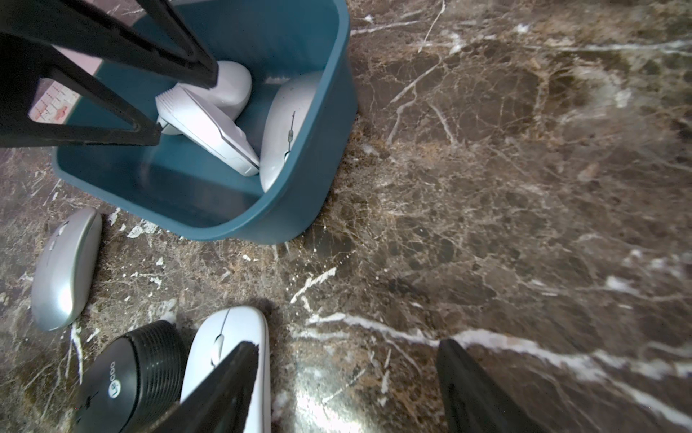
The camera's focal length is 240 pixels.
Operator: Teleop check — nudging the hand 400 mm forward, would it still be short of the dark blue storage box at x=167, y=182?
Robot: No.
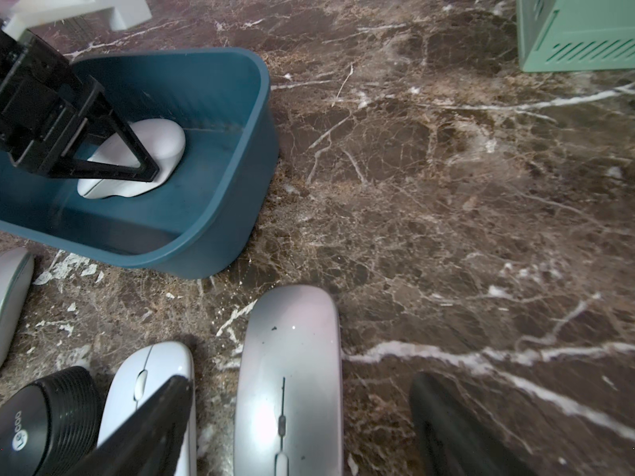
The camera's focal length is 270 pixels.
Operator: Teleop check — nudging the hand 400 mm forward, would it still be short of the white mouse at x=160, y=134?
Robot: No.
